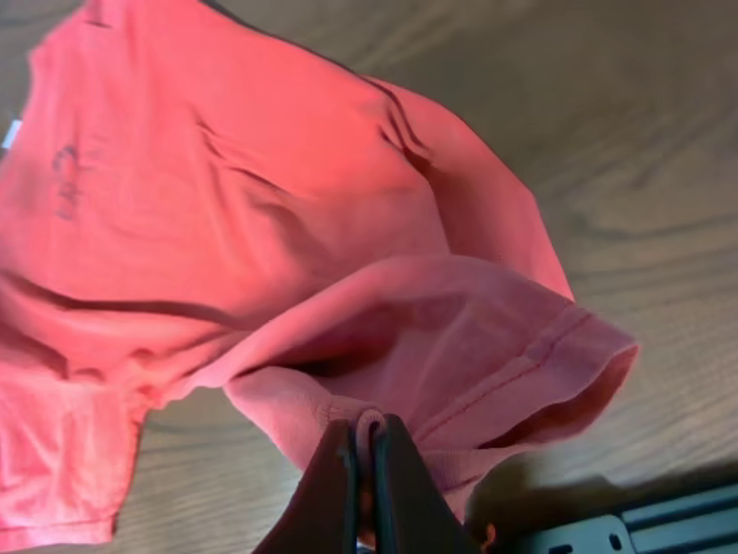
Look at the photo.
Let me know the depth of the spot at (x=578, y=53). In mm, please. Tell me briefly. -> From the lens, the spot at (x=578, y=53) is about 398 mm away.
dist the spot at (x=43, y=308) to the spot at (x=0, y=270)? In mm, please. Tell me briefly. -> The distance of the spot at (x=43, y=308) from the spot at (x=0, y=270) is about 72 mm.
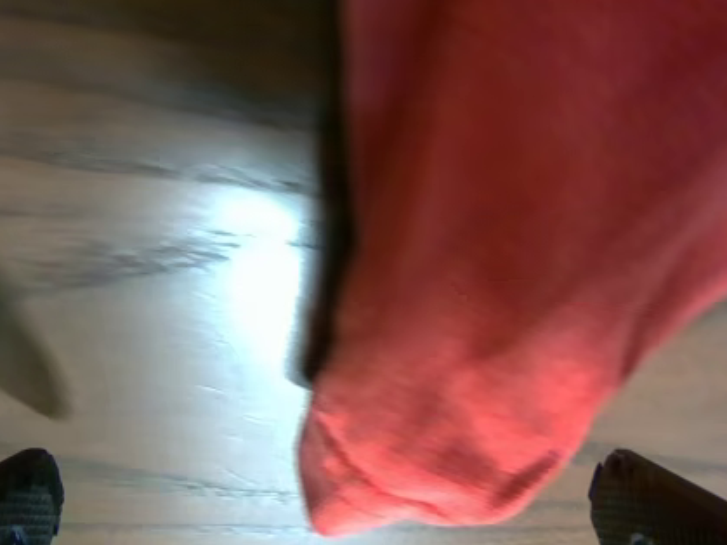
Let me know the depth of the spot at (x=668, y=396). In mm, please. Tell me briefly. -> From the lens, the spot at (x=668, y=396) is about 125 mm away.
dist the spot at (x=408, y=268) to the spot at (x=318, y=117)? In mm, please. Tell me briefly. -> The distance of the spot at (x=408, y=268) from the spot at (x=318, y=117) is about 24 mm.
